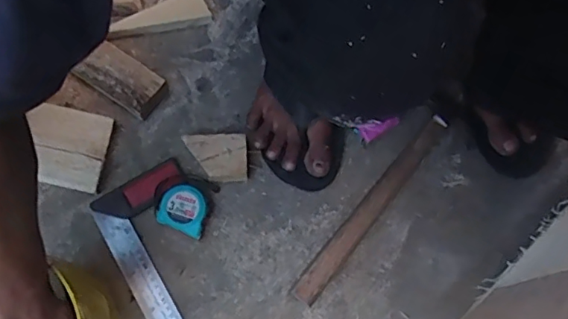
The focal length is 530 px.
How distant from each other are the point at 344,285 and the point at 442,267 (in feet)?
0.406

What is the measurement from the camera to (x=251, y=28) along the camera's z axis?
74.0 cm

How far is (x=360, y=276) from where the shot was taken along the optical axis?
65.2 centimetres

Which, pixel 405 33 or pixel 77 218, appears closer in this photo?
pixel 405 33

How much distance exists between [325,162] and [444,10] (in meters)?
0.399

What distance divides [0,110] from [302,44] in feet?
0.654

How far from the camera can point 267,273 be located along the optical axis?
0.651 meters

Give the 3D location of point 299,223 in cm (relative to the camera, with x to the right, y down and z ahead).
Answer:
(1.9, 8.0, 67.0)

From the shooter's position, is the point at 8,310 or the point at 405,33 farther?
the point at 8,310

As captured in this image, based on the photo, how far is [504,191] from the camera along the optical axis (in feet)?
2.236

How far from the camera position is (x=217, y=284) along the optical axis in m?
0.650

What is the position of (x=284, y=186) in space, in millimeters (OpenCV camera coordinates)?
(0, 35, 682)

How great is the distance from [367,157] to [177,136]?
25.1 centimetres

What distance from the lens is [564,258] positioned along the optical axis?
62.9 centimetres

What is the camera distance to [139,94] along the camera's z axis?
2.237ft

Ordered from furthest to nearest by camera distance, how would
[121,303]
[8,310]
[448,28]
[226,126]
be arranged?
[226,126]
[121,303]
[8,310]
[448,28]

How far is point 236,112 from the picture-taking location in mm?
704

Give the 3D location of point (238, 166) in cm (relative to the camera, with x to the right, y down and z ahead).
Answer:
(-5.7, 0.9, 66.6)

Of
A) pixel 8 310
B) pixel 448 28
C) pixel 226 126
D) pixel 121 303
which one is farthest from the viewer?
pixel 226 126

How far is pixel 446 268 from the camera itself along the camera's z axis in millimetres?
654

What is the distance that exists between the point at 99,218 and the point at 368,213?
0.336m

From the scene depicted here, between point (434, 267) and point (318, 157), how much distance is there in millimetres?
196

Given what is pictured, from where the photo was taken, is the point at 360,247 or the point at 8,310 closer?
the point at 8,310
